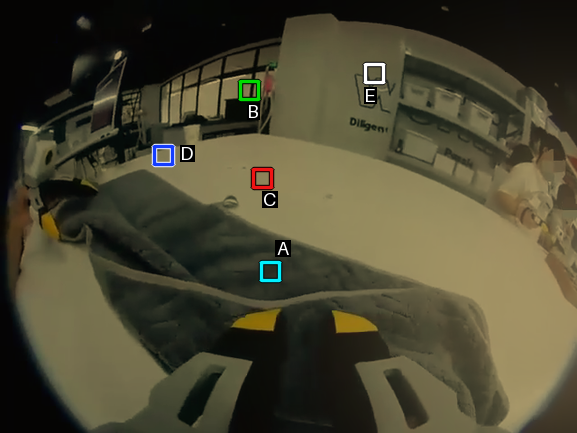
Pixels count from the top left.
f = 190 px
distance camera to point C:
0.36 m
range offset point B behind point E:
1.35 m
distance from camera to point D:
0.51 m
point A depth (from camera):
0.16 m
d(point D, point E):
2.52 m
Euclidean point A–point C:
0.24 m
